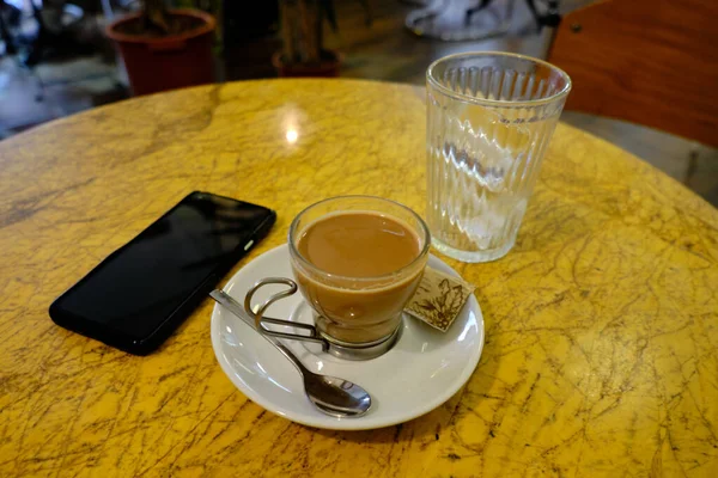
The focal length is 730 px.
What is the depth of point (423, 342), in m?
0.382
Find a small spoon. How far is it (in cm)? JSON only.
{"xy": [314, 382], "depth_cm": 35.2}
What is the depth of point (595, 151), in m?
0.565
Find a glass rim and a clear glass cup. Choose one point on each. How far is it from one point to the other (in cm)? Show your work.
Glass rim: pixel (498, 100), depth ≈ 41.8 cm
Clear glass cup: pixel (486, 147), depth ≈ 43.1 cm
Gap across the image ≈ 2.6 cm
Depth gap = 43.1 - 41.8 = 1.3 cm
Distance = sqrt(gap across the image^2 + depth gap^2) = sqrt(2.6^2 + 1.3^2) = 2.9 cm
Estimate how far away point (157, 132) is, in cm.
58.0
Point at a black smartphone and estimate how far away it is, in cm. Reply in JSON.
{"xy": [163, 273], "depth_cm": 41.2}
